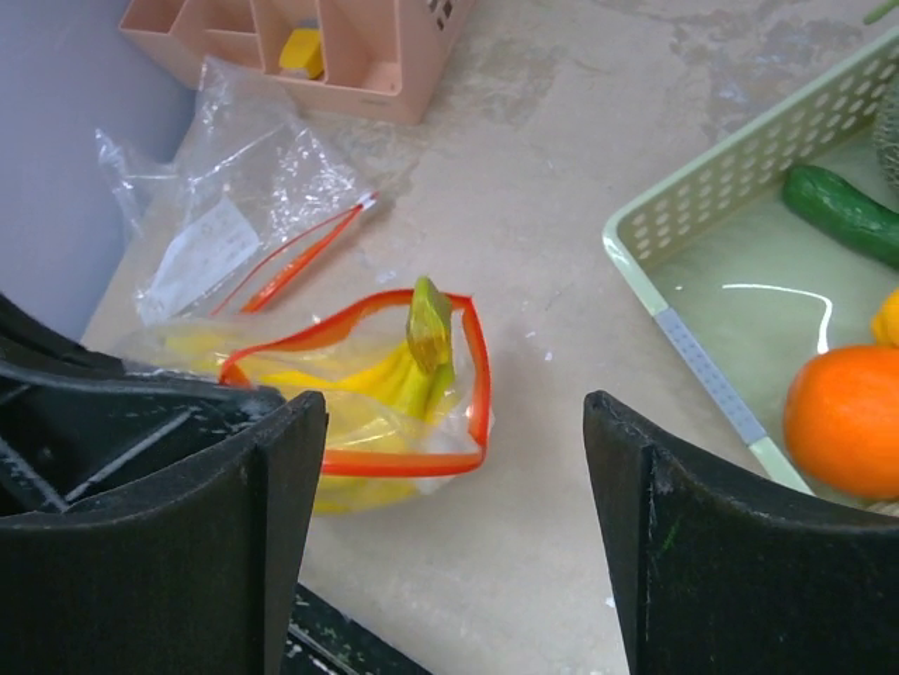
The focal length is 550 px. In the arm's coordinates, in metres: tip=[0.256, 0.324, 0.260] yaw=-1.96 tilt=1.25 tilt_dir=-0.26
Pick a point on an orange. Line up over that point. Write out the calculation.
Orange: pixel (840, 411)
Going straight down, the gripper lands at: (593, 480)
Gap right in the image ≈ 0.132 m
Gap up in the image ≈ 0.022 m
Image right, in the arm's axes = (cos(yaw), sin(yaw)) = (cos(-1.96), sin(-1.96)) = (-0.379, -0.925)
Image up, in the arm's axes = (-sin(yaw), cos(yaw)) = (0.925, -0.379)
Move = gap right × image right + gap up × image up = 0.132 × (-0.379, -0.925) + 0.022 × (0.925, -0.379) = (-0.030, -0.130) m
Target = tip + move = (0.256, 0.324) + (-0.030, -0.130) = (0.226, 0.194) m
Distance to move = √((-0.030)² + (-0.130)²) = 0.133 m
Lined up already (within 0.02 m)? 0.133 ≥ 0.02, so no
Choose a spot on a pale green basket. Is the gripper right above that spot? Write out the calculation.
Pale green basket: pixel (829, 111)
Going straight down, the gripper lands at: (593, 480)
Gap right in the image ≈ 0.163 m
Gap up in the image ≈ 0.199 m
Image right, in the arm's axes = (cos(yaw), sin(yaw)) = (cos(-1.96), sin(-1.96)) = (-0.379, -0.925)
Image up, in the arm's axes = (-sin(yaw), cos(yaw)) = (0.925, -0.379)
Move = gap right × image right + gap up × image up = 0.163 × (-0.379, -0.925) + 0.199 × (0.925, -0.379) = (0.122, -0.226) m
Target = tip + move = (0.256, 0.324) + (0.122, -0.226) = (0.378, 0.098) m
Distance to move = √(0.122² + (-0.226)²) = 0.257 m
Lined up (within 0.02 m)? 0.257 ≥ 0.02, so no
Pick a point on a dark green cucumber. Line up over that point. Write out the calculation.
Dark green cucumber: pixel (816, 193)
Going straight down, the gripper lands at: (593, 480)
Gap right in the image ≈ 0.154 m
Gap up in the image ≈ 0.162 m
Image right, in the arm's axes = (cos(yaw), sin(yaw)) = (cos(-1.96), sin(-1.96)) = (-0.379, -0.925)
Image up, in the arm's axes = (-sin(yaw), cos(yaw)) = (0.925, -0.379)
Move = gap right × image right + gap up × image up = 0.154 × (-0.379, -0.925) + 0.162 × (0.925, -0.379) = (0.091, -0.204) m
Target = tip + move = (0.256, 0.324) + (0.091, -0.204) = (0.347, 0.120) m
Distance to move = √(0.091² + (-0.204)²) = 0.223 m
Lined up already (within 0.02 m)? 0.223 ≥ 0.02, so no
